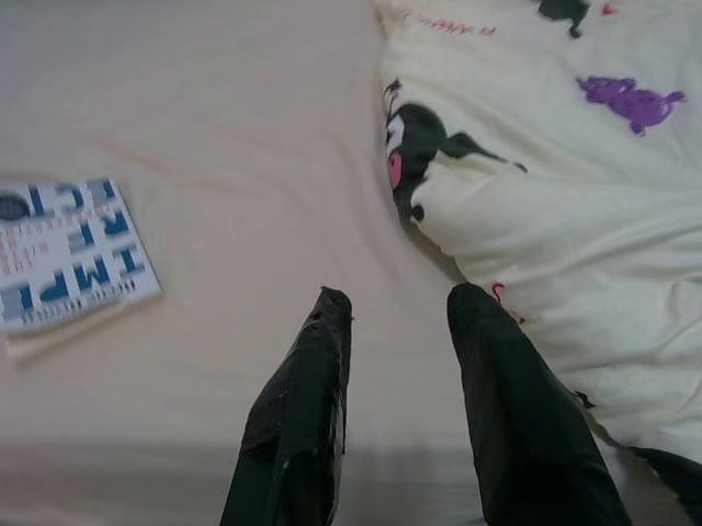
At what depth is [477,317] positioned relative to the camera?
3.41 inches

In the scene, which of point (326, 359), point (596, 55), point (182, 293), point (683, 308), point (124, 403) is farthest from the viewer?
point (596, 55)

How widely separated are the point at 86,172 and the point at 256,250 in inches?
10.92

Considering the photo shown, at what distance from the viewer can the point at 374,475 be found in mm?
369

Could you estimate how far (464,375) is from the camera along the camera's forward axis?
0.092 metres

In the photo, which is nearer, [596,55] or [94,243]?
[94,243]

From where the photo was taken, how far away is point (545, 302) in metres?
0.335

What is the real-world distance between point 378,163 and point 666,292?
326 mm

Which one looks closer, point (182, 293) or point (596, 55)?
point (182, 293)

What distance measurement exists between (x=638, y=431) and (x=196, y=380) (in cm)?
34.8

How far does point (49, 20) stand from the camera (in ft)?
2.843

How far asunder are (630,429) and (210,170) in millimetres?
506

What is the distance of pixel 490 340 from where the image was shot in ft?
0.257

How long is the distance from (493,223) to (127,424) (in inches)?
13.86

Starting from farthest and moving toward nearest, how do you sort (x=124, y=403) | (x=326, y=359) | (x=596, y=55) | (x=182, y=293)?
(x=596, y=55), (x=182, y=293), (x=124, y=403), (x=326, y=359)

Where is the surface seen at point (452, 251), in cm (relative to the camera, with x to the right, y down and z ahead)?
(8.6, -1.2, 39.8)

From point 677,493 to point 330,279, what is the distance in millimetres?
312

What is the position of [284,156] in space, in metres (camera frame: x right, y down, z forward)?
(-0.089, -0.137, 0.568)

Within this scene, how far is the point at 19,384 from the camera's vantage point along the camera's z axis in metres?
0.413

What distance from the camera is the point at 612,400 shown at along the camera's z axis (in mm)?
313

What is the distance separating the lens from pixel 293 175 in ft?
1.788

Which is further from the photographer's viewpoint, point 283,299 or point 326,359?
point 283,299

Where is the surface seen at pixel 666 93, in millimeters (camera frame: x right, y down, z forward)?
(354, -196, 510)
